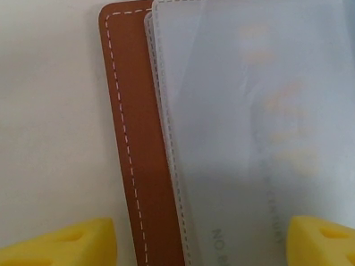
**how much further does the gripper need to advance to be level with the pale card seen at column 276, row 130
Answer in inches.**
0.7 in in the pointing direction.

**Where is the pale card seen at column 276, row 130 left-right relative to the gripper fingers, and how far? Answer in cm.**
Maybe 2.1 cm to the right.

